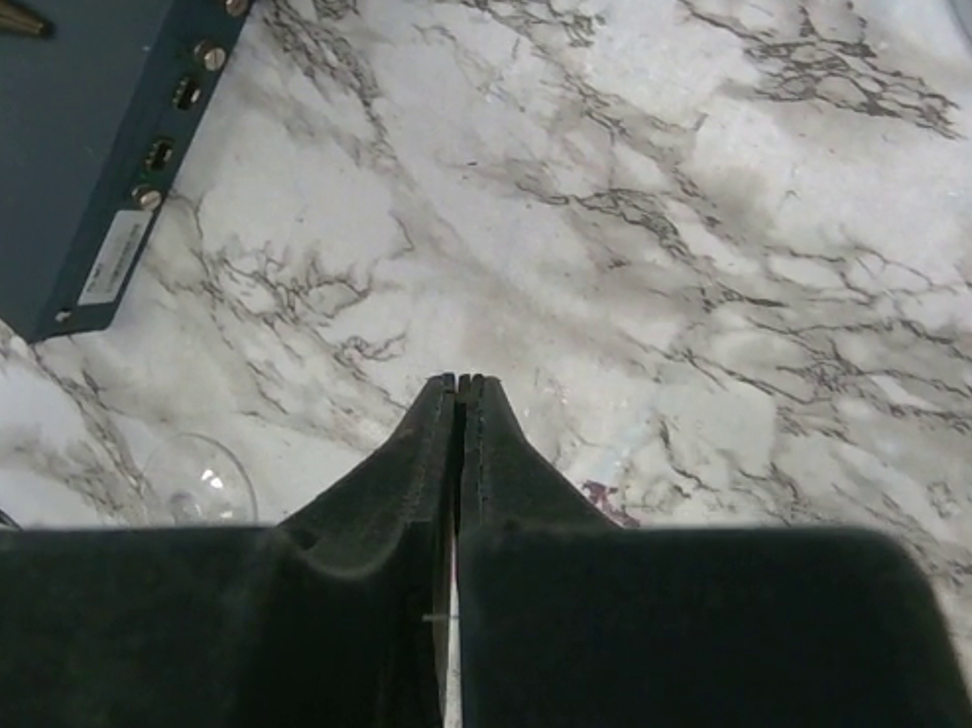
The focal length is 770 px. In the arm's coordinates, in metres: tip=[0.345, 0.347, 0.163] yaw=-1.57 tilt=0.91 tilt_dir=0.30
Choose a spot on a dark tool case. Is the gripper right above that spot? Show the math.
Dark tool case: at (22, 154)
Going straight down, the gripper lands at: (622, 343)
Offset right in the image ≈ -0.245 m
Offset up in the image ≈ 0.080 m
Image right, in the arm's axes = (cos(yaw), sin(yaw)) = (cos(-1.57), sin(-1.57)) = (0.001, -1.000)
Image up, in the arm's axes = (-sin(yaw), cos(yaw)) = (1.000, 0.001)
Move = offset right · image right + offset up · image up = -0.245 · (0.001, -1.000) + 0.080 · (1.000, 0.001) = (0.080, 0.245) m
New position = tip + move = (0.345, 0.347) + (0.080, 0.245) = (0.425, 0.592) m
Length of the move = √(0.080² + 0.245²) = 0.258 m
Lined up (within 0.02 m)? 0.258 ≥ 0.02, so no
